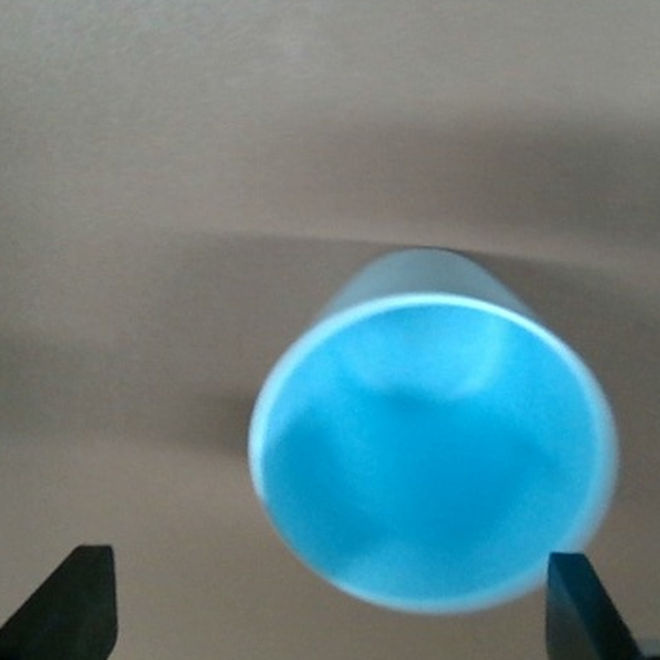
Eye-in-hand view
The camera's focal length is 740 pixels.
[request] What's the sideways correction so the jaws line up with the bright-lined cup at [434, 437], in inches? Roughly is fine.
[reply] right: 1 inch
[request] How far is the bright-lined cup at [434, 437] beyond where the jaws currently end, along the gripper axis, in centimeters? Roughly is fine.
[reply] 7 centimeters
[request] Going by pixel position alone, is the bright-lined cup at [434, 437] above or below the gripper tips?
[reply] above
